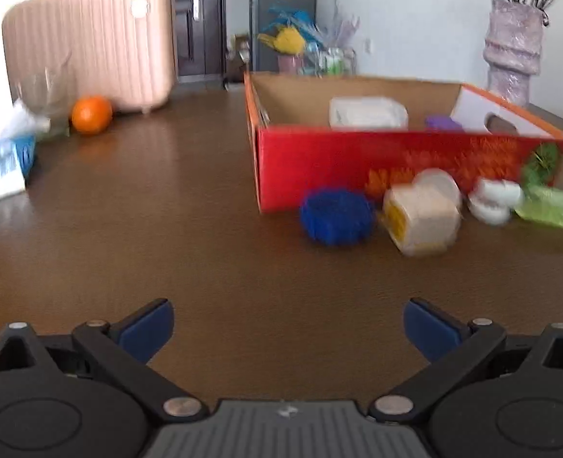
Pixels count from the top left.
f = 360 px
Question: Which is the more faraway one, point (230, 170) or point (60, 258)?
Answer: Point (230, 170).

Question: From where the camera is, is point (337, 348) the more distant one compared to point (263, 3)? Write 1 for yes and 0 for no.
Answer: 0

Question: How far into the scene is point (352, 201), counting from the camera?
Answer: Around 0.265 meters.

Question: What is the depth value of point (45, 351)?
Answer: Around 0.071 meters.

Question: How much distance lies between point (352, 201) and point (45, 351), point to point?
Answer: Around 0.229 meters.

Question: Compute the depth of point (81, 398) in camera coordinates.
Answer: Around 0.057 meters.

